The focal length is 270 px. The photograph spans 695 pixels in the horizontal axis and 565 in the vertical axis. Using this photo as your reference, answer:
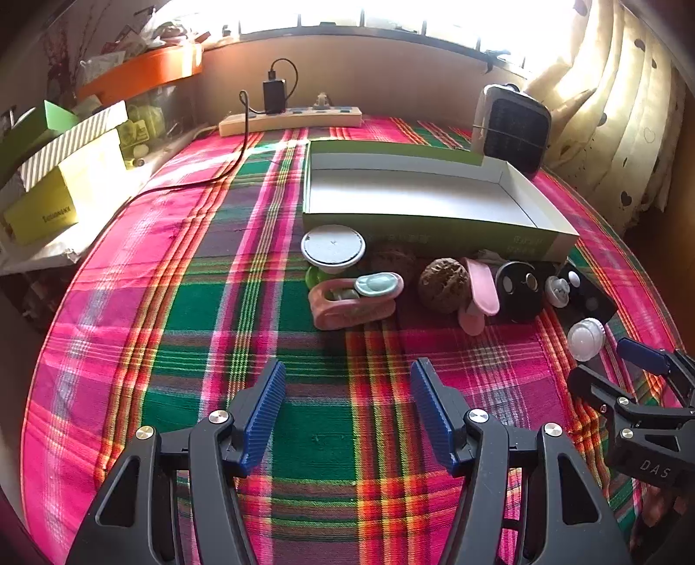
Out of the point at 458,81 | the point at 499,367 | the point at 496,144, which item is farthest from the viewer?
the point at 458,81

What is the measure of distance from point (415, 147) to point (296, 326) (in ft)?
0.76

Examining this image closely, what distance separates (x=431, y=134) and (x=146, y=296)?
50.4 cm

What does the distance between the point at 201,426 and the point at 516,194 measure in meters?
0.35

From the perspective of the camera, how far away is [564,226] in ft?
0.60

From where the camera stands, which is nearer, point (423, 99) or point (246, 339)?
point (246, 339)

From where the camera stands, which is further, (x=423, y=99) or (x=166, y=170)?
(x=423, y=99)

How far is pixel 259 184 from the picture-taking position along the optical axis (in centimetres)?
24.7

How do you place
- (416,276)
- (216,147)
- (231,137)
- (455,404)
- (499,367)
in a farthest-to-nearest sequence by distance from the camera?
(231,137) > (216,147) > (416,276) > (499,367) > (455,404)

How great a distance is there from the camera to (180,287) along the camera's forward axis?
0.517ft

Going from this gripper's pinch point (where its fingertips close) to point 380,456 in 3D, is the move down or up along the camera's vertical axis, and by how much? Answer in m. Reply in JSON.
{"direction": "down", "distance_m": 0.037}

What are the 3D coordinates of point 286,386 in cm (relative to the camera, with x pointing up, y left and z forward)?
(-4.4, 3.0, 12.3)

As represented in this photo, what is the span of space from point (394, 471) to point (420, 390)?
0.04 meters

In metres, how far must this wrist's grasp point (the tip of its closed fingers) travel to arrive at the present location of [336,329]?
0.02

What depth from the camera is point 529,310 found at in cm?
14.8

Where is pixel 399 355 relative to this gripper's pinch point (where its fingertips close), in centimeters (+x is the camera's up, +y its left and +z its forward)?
(0.3, -2.7, 0.6)

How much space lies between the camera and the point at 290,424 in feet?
0.36

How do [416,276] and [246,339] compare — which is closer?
[246,339]

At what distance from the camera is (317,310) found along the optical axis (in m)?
0.13

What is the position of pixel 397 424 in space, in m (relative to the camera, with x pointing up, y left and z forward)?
(-0.060, -0.023, 0.113)

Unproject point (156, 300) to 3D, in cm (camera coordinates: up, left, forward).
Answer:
(-0.3, 13.2, 15.0)

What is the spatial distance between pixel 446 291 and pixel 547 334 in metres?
0.09

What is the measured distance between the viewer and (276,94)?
35.7 centimetres

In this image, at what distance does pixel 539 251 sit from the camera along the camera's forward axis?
0.18 meters

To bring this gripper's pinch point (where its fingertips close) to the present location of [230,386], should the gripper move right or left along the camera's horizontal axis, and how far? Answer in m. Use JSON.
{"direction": "left", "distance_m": 0.059}

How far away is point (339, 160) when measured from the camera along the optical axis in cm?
25.9

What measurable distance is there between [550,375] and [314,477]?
14.7 centimetres
